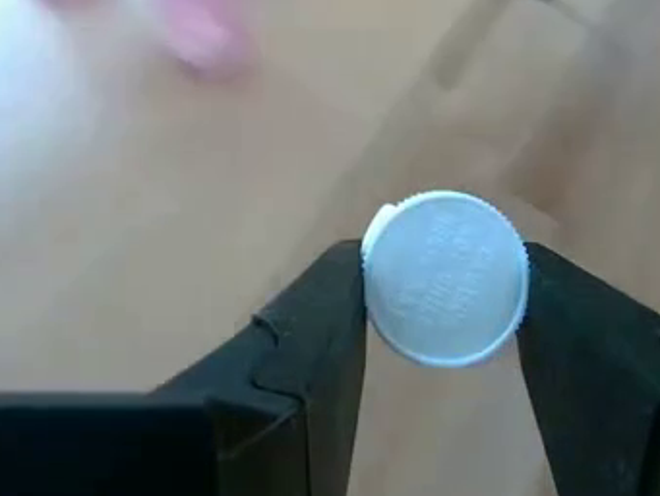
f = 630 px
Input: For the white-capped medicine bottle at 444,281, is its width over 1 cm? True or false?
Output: True
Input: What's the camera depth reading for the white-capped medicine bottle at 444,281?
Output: 9.1 cm
